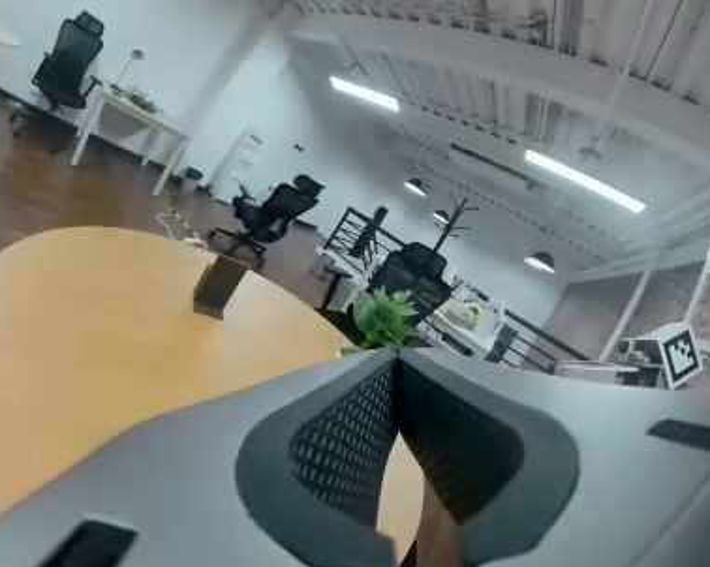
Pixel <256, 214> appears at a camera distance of 9 feet.
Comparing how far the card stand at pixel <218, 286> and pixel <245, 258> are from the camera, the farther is pixel <245, 258>.
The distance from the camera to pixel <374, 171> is 17 feet.
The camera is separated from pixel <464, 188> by 15 feet.
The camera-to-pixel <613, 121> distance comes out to 4 feet.
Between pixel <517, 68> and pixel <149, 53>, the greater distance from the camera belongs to pixel <149, 53>.
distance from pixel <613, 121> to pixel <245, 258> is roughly 12 feet
